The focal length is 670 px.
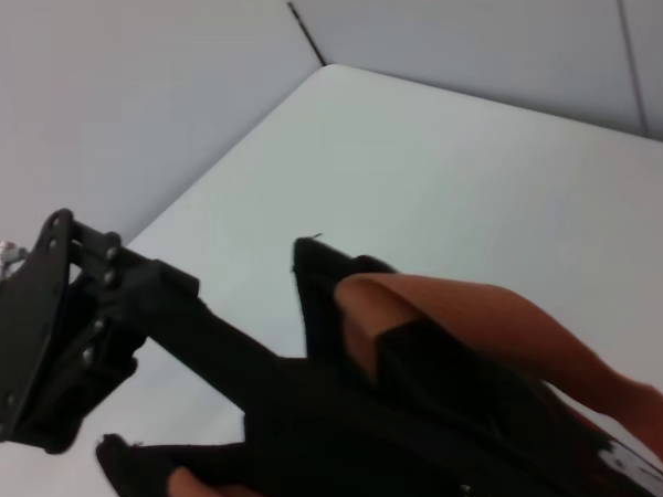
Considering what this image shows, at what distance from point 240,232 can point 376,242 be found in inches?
6.41

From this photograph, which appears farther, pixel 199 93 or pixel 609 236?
pixel 199 93

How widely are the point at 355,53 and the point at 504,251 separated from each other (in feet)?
1.135

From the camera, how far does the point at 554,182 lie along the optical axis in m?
0.506

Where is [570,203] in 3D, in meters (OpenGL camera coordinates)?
(0.174, 0.033, -0.486)

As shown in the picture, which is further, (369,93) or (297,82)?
(297,82)

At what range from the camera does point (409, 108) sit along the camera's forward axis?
660 millimetres

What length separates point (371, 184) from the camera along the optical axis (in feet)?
2.000

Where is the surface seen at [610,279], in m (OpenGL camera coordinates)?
(0.179, -0.020, -0.431)

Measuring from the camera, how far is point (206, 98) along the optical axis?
29.51 inches

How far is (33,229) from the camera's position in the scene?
2.261 ft

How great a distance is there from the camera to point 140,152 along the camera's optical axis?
727 mm

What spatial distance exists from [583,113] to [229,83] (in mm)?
396

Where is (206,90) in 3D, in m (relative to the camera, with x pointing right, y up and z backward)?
(-0.139, 0.176, -0.745)

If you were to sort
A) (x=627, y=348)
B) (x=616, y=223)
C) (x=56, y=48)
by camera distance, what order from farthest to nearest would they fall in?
(x=56, y=48), (x=616, y=223), (x=627, y=348)

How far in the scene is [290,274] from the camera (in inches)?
22.92

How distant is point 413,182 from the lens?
585mm

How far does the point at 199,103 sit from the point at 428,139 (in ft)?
0.910

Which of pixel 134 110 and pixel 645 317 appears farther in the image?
pixel 134 110

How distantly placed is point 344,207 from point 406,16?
18.3 centimetres

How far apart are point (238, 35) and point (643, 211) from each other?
18.63 inches

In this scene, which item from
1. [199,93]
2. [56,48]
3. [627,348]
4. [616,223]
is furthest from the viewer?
[199,93]

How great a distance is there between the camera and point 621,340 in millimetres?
402
